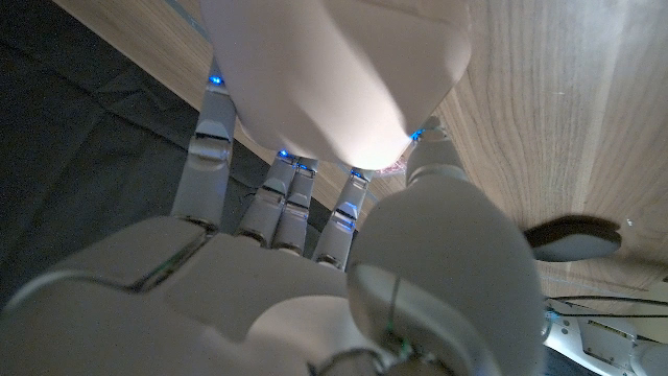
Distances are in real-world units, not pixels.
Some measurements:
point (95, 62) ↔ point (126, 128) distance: 126 mm
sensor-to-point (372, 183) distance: 517 mm
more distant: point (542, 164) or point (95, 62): Point (95, 62)
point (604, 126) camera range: 213 mm
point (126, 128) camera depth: 521 mm
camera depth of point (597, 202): 298 mm
